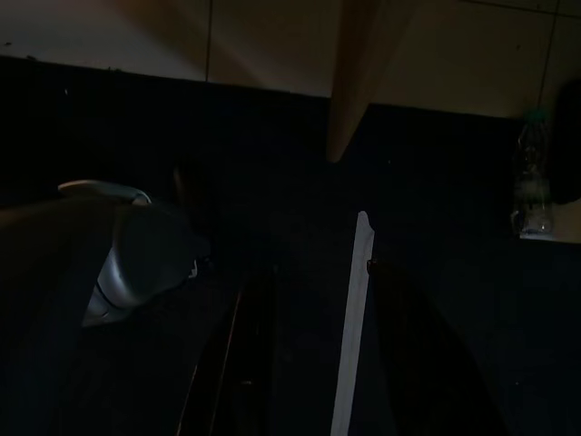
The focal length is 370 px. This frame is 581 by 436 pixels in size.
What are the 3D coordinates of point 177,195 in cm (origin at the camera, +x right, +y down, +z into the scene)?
(-18.0, -2.7, 58.0)

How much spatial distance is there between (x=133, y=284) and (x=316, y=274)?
16.50 inches

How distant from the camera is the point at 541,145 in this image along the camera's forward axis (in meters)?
0.585

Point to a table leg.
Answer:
(349,83)

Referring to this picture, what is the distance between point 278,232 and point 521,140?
430mm

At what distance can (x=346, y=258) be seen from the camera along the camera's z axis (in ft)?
2.043

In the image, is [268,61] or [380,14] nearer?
[380,14]

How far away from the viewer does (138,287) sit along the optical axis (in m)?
0.240

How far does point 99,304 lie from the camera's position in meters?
0.237

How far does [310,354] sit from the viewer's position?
638 mm

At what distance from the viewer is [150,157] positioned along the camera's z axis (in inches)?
23.26

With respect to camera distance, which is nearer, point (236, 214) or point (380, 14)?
point (380, 14)

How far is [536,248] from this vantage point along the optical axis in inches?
24.94

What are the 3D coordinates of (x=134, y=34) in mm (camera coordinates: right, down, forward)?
(-246, -282, 575)

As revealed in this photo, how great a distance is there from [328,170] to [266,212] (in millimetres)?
123

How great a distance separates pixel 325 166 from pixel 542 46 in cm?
40.3

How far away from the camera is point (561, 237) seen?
2.078 ft
